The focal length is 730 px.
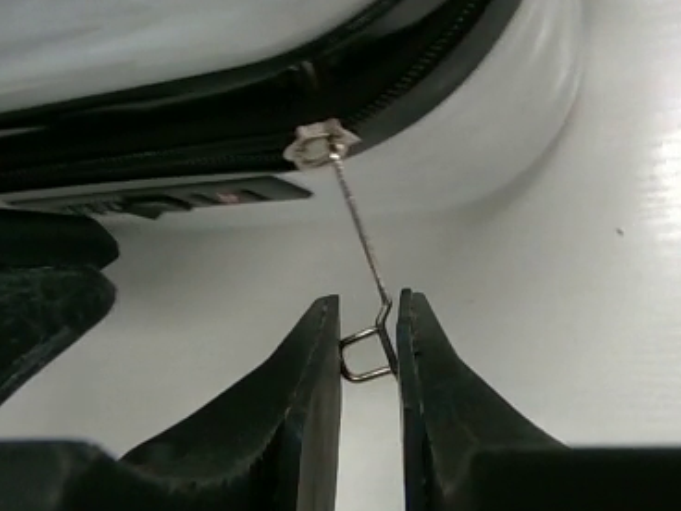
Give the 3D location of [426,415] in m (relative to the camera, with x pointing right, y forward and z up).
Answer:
(0.010, 0.087, -0.019)

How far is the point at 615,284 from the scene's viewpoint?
24.1 cm

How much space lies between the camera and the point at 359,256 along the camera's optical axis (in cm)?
28.6

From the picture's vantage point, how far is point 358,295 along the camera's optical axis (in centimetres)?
28.2

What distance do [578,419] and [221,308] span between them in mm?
147

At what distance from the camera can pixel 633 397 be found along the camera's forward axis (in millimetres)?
233

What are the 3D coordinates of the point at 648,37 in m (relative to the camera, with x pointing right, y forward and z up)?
(0.108, 0.248, 0.077)

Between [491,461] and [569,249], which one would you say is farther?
[569,249]

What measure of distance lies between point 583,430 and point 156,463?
195 millimetres

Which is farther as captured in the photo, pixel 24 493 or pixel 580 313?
pixel 580 313

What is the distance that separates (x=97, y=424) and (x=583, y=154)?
22.6cm

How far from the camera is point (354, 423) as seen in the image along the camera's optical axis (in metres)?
0.27

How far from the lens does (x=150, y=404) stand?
1.015ft

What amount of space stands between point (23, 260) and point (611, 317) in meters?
0.18

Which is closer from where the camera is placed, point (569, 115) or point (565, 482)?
point (565, 482)

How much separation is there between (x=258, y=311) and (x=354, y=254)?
46 millimetres

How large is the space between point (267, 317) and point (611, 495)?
0.877ft

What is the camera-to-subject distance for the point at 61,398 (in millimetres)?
331

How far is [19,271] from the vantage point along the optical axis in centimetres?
18.0

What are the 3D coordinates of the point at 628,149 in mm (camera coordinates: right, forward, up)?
(99, 247, 37)

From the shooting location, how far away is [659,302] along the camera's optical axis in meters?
0.23
